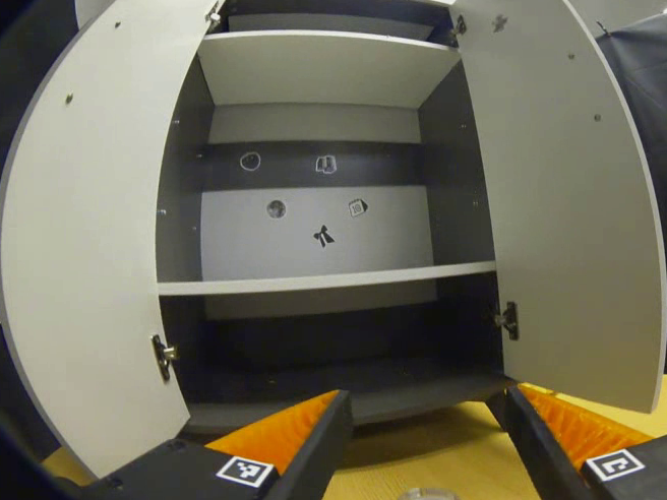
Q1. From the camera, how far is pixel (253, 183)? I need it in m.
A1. about 0.675 m

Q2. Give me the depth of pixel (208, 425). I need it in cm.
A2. about 36.1 cm

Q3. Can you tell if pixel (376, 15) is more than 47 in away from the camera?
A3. no

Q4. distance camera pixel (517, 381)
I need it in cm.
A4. about 38.8 cm

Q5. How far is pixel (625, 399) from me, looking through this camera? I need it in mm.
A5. about 200 mm

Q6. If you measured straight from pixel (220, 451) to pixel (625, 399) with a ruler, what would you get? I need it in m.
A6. about 0.366 m

